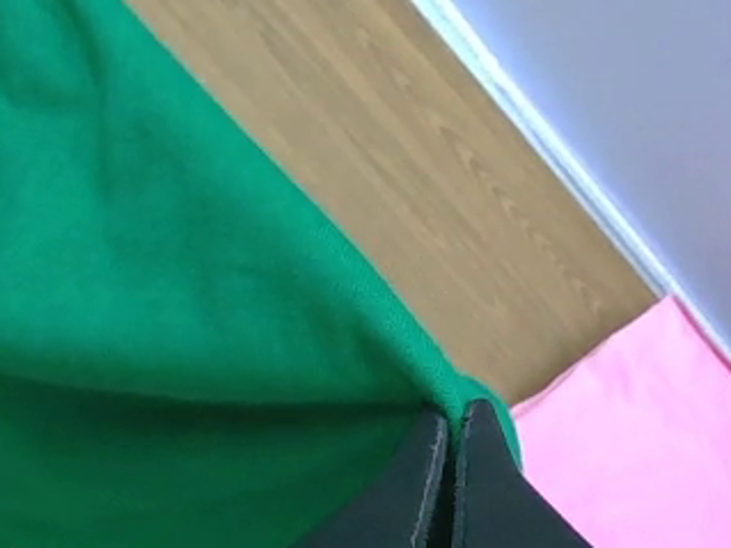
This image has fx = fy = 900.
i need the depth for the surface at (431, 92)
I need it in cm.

74.3

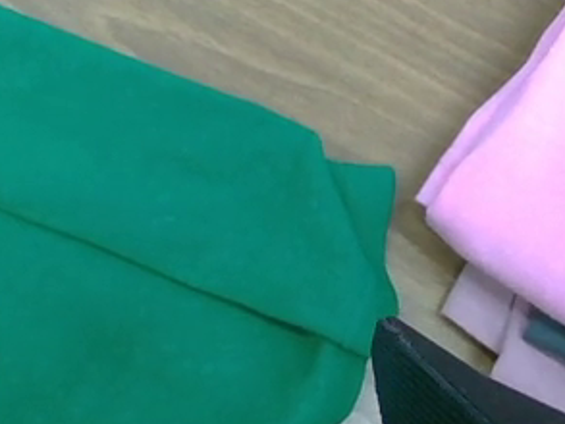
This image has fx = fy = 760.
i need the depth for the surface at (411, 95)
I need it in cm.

31.9

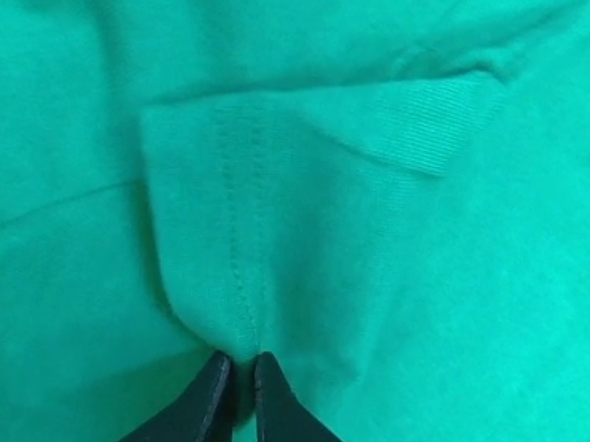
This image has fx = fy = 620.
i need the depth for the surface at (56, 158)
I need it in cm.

12.8

